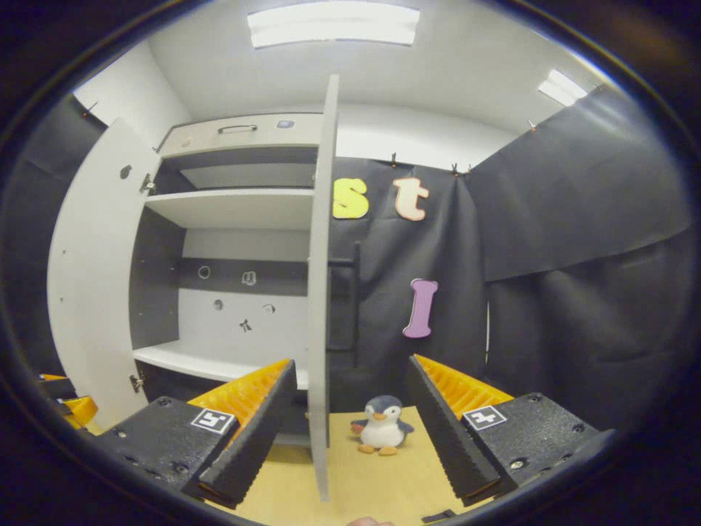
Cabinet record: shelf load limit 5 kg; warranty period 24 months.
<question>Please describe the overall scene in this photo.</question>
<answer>A two-jawed gripper with black and orange fingers faces a white cabinet and a plush toy on a pale wooden surface. Dark fabric covers much of the surrounding walls, and colourful letter shapes are attached to it. Bright rectangular lights are visible on the ceiling.</answer>
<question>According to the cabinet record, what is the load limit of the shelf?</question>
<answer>5 kg</answer>
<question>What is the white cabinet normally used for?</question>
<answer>Storing household items</answer>
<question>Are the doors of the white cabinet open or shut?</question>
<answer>The doors of the white cabinet are open.</answer>
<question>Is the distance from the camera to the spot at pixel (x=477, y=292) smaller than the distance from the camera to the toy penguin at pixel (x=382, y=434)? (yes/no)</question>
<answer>no</answer>
